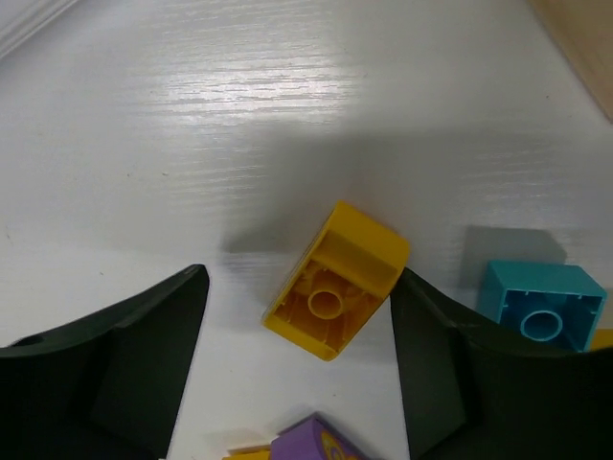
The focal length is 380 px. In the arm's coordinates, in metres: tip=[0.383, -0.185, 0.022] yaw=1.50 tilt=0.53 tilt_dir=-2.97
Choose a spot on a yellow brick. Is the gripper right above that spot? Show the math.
Yellow brick: pixel (335, 283)
Spot straight below the gripper: (291, 275)
Offset right in the image ≈ 0.019 m
Offset up in the image ≈ 0.005 m (as if seen from straight overhead; perspective puts the point's pixel below the landing spot)
Image right, in the arm's axes = (cos(yaw), sin(yaw)) = (cos(1.50), sin(1.50)) = (0.071, 0.997)
Image up, in the arm's axes = (-sin(yaw), cos(yaw)) = (-0.997, 0.071)
Move = offset right × image right + offset up × image up = 0.019 × (0.071, 0.997) + 0.005 × (-0.997, 0.071) = (-0.004, 0.019) m
New position = tip + move = (0.383, -0.185) + (-0.004, 0.019) = (0.379, -0.166) m
Length of the move = √((-0.004)² + 0.019²) = 0.019 m
Lined up (within 0.02 m)? 0.019 < 0.02, so yes
